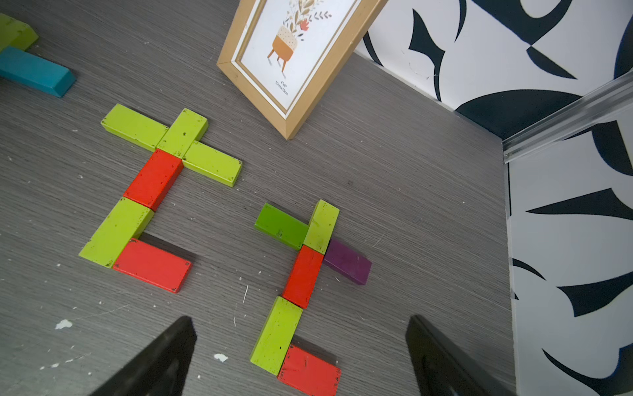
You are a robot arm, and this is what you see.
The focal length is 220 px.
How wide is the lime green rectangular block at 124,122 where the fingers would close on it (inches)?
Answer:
~1.3 inches
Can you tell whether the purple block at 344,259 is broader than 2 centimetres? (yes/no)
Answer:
yes
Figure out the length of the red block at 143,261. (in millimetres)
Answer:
~61 millimetres
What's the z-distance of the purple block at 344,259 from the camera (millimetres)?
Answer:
~267 millimetres
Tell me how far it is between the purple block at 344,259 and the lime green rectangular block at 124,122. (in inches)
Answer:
~11.4 inches
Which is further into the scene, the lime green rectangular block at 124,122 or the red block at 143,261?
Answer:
the lime green rectangular block
